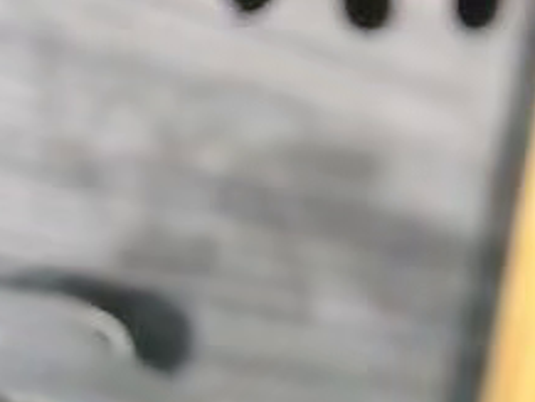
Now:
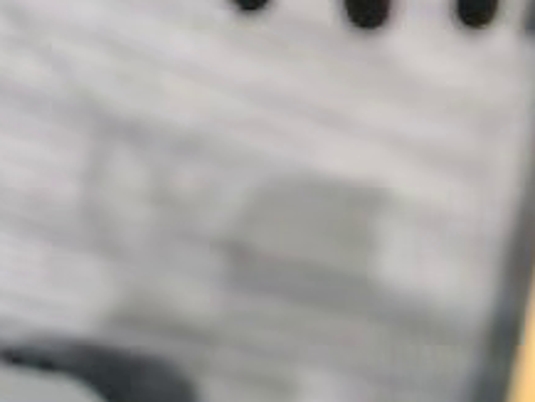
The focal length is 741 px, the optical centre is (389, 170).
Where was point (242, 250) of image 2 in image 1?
[227, 178]
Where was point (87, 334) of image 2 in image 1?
[78, 269]
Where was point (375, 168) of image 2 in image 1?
[359, 92]
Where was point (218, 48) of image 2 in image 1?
out of view
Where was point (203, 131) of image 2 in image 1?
[180, 59]
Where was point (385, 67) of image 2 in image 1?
out of view
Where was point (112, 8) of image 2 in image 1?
out of view
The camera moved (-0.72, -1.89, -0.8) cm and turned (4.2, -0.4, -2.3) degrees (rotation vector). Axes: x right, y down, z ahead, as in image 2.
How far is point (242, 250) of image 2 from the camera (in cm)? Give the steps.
Same point in image 1: (227, 178)
Lens distortion: small
With the camera's turn undone = (227, 178) rotated by (-4.2, 0.4, 2.3) degrees = (231, 226)
Disparity in y = 226 − 250 = -24 px
Pixels from centre = 226 − 170 = 56 px
Depth = (focal length × move down − pixels from centre × move ahead) ÷ disparity = (741 × (-1.89) − 56 × (-0.8)) ÷ (-24) = (-1400.49 − (-44.8)) ÷ (-24) = -1355.69 ÷ (-24) = 56.5 cm
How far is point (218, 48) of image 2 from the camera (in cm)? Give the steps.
Same point in image 1: out of view, so can't triangulate
Depth ≈ 58.1 cm
